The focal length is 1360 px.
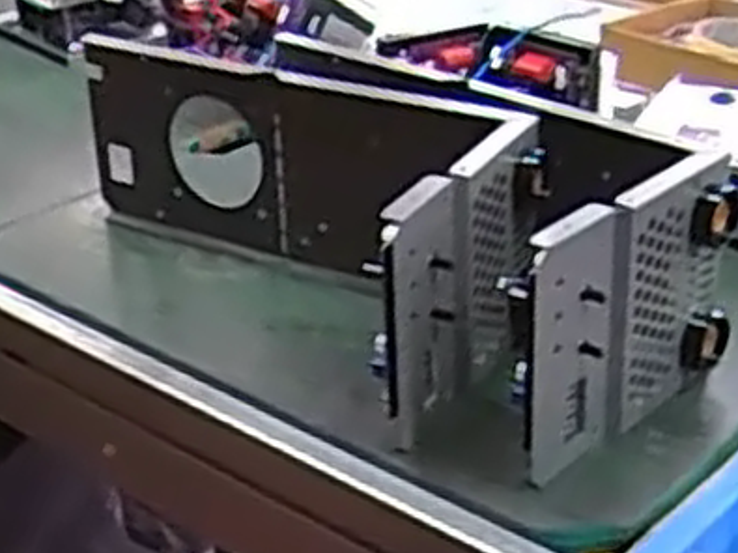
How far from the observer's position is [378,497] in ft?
2.541

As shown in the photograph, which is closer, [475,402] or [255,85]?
[475,402]

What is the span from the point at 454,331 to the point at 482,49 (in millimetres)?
390

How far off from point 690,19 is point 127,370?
77.2 centimetres

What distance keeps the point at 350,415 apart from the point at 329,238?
0.199 metres

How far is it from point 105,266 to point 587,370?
0.430 m

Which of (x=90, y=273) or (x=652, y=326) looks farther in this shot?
(x=90, y=273)

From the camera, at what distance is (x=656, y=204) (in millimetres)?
757

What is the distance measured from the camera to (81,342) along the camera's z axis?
93.3 centimetres

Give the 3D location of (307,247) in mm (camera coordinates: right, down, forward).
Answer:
(-45, -21, 1008)

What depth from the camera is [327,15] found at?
4.246 feet

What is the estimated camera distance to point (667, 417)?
32.62 inches

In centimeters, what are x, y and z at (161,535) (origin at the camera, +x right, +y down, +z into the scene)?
(-23.6, 29.5, 156.7)

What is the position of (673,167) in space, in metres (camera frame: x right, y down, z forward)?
(0.175, -0.063, 0.780)

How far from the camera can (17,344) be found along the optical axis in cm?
98.7

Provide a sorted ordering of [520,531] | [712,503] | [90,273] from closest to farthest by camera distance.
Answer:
[712,503], [520,531], [90,273]

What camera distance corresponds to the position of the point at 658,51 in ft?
4.278

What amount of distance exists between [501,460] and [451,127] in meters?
0.227

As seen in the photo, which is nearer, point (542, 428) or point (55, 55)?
point (542, 428)

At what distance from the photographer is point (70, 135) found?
131.6 centimetres

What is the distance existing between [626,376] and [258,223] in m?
0.341

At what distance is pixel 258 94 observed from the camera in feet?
3.159

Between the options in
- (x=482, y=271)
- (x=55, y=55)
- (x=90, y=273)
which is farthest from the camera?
(x=55, y=55)
